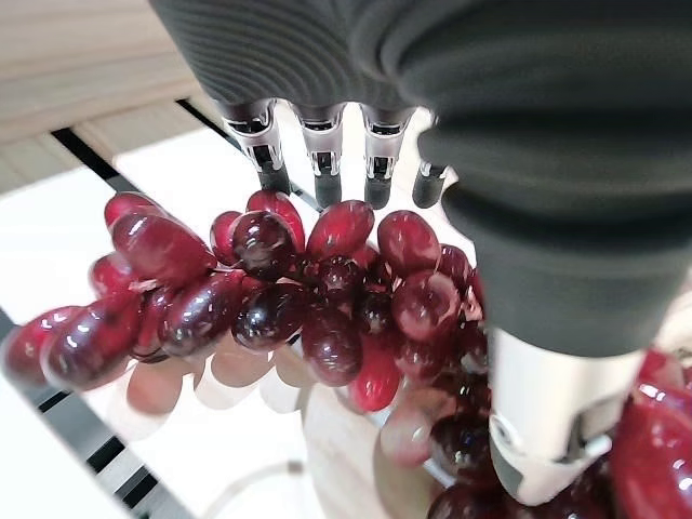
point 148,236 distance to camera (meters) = 0.098
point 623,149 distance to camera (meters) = 0.036
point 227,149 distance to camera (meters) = 0.193
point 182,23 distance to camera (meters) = 0.063
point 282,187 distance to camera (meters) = 0.157
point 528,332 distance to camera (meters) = 0.060
